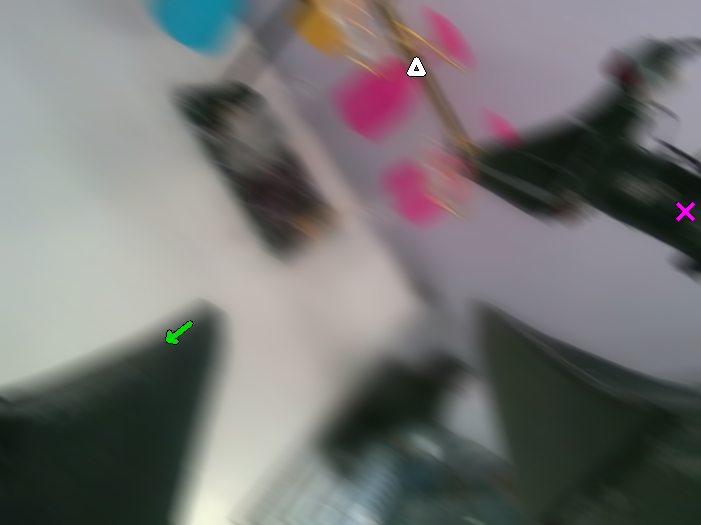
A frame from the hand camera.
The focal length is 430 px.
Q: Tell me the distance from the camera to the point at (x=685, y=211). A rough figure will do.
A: 32 centimeters
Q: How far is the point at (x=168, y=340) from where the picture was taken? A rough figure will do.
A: 11 centimeters
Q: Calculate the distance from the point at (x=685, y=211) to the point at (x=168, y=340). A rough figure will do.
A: 37 centimeters
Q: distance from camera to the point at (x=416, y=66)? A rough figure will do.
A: 46 centimeters
